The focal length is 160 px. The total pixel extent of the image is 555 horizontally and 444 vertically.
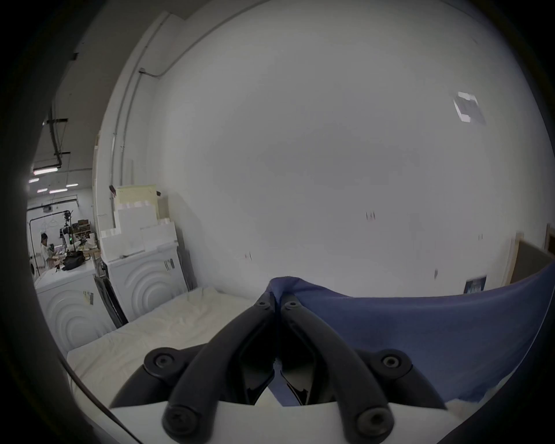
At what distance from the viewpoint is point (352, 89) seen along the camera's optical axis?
0.525 metres

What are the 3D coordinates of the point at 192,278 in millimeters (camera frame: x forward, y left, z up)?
(1253, 741, -484)

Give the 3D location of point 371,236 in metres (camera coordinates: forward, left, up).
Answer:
(0.609, -0.386, -0.058)

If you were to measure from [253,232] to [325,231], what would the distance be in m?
0.379

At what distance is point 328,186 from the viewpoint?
66.2cm

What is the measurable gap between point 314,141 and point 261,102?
394 millimetres

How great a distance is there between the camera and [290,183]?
0.737 meters

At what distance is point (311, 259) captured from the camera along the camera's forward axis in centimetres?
74.5

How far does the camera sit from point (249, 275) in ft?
3.070

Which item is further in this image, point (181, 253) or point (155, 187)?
point (181, 253)

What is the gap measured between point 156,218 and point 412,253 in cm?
152.3

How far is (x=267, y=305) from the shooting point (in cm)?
8.9

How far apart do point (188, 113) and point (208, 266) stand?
1249mm

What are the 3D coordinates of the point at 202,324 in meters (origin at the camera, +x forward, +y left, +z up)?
(0.640, 0.364, -0.491)

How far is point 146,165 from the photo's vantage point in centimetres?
146.2

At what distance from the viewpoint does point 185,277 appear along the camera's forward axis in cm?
115.6

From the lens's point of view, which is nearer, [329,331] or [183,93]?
[329,331]

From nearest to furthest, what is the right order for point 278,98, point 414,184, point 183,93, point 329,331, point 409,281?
point 329,331
point 414,184
point 409,281
point 278,98
point 183,93

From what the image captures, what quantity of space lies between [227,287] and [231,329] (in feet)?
3.636

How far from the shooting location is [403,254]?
553mm

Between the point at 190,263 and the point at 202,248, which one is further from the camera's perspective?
the point at 190,263

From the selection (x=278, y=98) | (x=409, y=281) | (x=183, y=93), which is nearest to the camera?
(x=409, y=281)

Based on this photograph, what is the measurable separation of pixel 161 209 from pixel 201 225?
2.332 feet
